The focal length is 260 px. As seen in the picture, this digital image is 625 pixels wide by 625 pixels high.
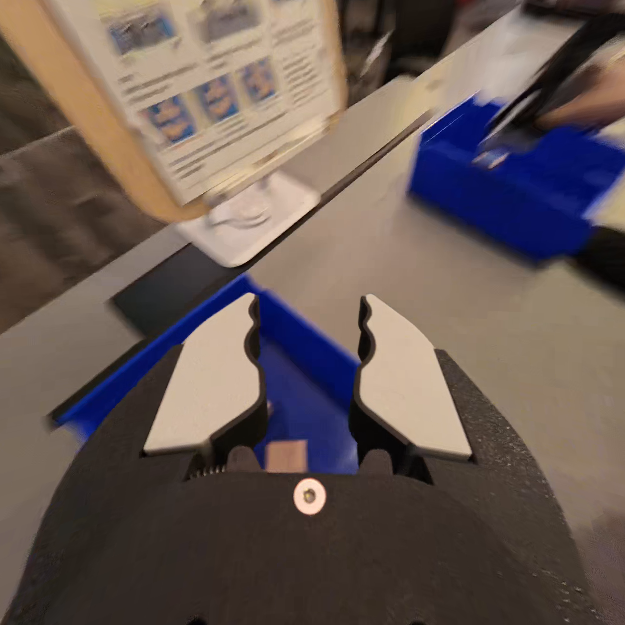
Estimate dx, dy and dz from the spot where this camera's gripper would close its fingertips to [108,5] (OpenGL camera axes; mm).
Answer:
(-156, 228, -57)

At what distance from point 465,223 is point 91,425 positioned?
0.601 metres

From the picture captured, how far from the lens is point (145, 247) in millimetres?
445

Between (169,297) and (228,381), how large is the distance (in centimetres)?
37.8

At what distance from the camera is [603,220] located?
18.97 inches

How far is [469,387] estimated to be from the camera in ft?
0.256

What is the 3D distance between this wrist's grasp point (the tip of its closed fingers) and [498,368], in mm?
333

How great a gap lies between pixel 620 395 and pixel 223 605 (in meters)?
0.504

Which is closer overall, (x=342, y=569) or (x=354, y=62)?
(x=342, y=569)

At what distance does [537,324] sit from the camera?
38.1 cm

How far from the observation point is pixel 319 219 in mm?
481

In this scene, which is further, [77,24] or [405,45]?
[405,45]

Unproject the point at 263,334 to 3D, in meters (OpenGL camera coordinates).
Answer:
(-0.070, -0.031, -0.371)

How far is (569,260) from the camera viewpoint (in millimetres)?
437

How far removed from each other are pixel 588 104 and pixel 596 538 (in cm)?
48.7

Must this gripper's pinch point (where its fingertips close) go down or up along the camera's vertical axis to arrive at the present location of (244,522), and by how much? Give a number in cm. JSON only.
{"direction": "down", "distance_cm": 4.5}

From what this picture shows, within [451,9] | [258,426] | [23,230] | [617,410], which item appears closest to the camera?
[258,426]

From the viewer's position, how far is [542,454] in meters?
0.302

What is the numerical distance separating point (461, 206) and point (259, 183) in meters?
0.375

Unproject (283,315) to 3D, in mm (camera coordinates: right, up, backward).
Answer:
(-32, -3, -291)

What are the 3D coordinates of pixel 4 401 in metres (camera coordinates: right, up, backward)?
(-0.385, -0.111, -0.328)

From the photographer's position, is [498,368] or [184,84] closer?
[184,84]

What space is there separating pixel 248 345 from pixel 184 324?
0.208m

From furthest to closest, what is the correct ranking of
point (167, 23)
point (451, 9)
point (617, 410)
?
point (451, 9) → point (617, 410) → point (167, 23)

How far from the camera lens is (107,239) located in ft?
4.618

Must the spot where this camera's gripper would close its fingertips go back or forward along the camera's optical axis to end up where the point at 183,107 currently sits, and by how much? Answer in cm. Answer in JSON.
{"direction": "forward", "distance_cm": 11.3}

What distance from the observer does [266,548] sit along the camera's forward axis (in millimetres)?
43
